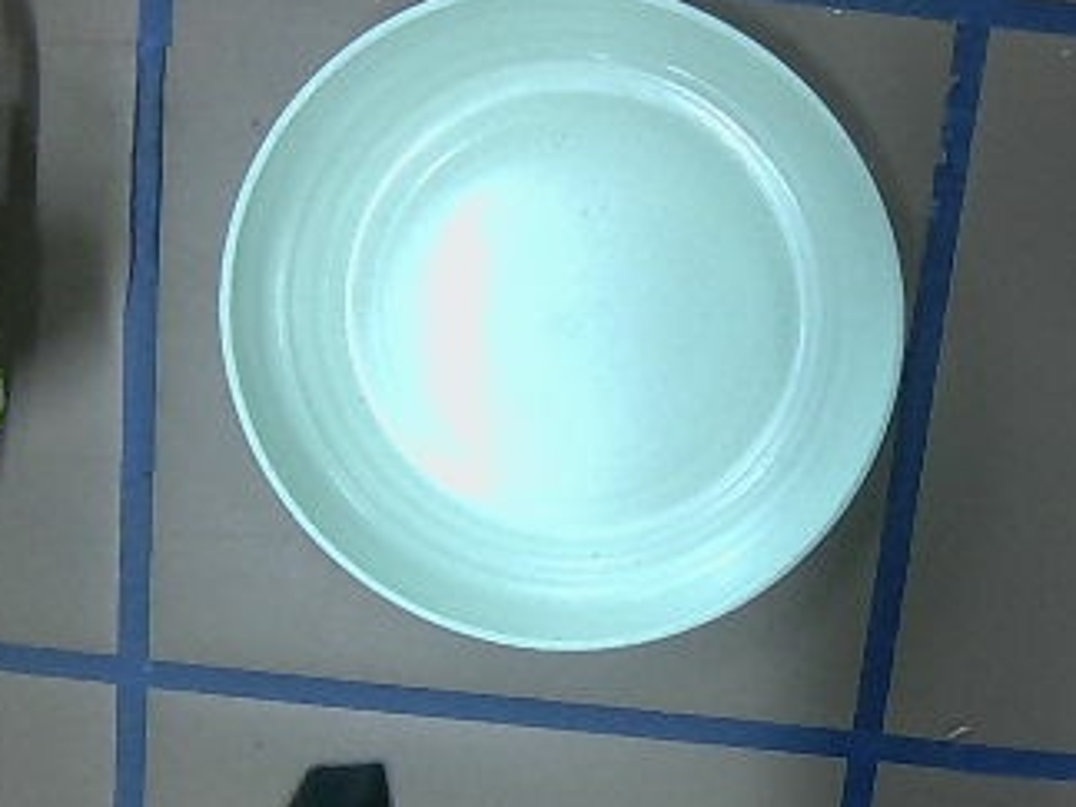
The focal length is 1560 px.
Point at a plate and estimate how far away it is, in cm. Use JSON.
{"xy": [562, 293], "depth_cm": 46.3}
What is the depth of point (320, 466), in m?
0.462
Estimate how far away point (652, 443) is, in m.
0.474
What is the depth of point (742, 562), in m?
0.474
